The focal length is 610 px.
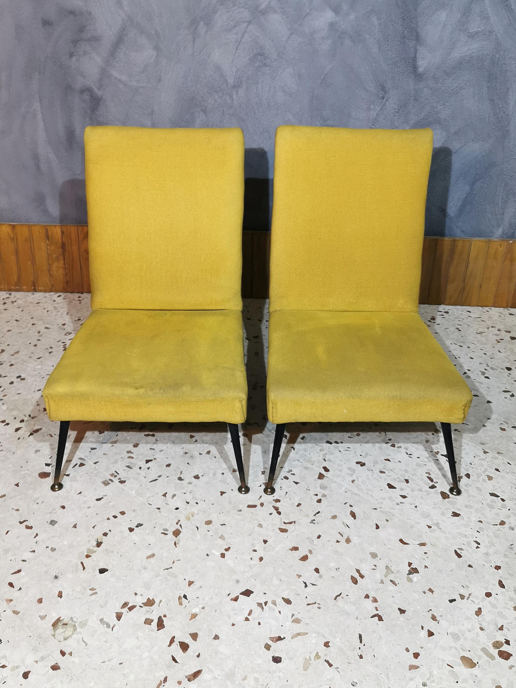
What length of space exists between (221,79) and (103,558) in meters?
1.86

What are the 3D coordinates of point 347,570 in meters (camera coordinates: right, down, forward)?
(0.22, 0.57, 1.56)

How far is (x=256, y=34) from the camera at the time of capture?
238cm

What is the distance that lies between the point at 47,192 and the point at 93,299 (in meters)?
0.95

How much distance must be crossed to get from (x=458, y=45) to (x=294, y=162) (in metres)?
1.02

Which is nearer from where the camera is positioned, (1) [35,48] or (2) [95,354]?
(2) [95,354]

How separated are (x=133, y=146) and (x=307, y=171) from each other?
1.82 ft

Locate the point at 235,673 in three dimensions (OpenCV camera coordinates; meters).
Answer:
(-0.05, 0.70, 1.33)

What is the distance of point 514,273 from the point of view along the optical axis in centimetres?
280

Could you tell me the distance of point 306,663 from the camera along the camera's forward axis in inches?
53.2

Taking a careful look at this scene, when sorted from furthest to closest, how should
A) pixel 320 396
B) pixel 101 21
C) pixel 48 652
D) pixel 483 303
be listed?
1. pixel 483 303
2. pixel 101 21
3. pixel 320 396
4. pixel 48 652

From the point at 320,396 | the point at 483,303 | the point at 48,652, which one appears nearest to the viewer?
the point at 48,652

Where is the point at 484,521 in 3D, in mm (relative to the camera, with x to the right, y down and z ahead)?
(624, 487, 1713)

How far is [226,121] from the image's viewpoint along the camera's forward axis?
2.53 m

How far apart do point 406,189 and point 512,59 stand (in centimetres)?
95

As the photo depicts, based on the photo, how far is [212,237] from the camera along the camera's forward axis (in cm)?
197

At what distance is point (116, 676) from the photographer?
132 centimetres

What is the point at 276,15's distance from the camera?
2.34m

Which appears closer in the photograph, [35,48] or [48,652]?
[48,652]

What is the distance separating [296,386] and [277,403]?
7 cm

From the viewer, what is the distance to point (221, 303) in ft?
6.70

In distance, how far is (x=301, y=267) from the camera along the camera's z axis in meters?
2.00
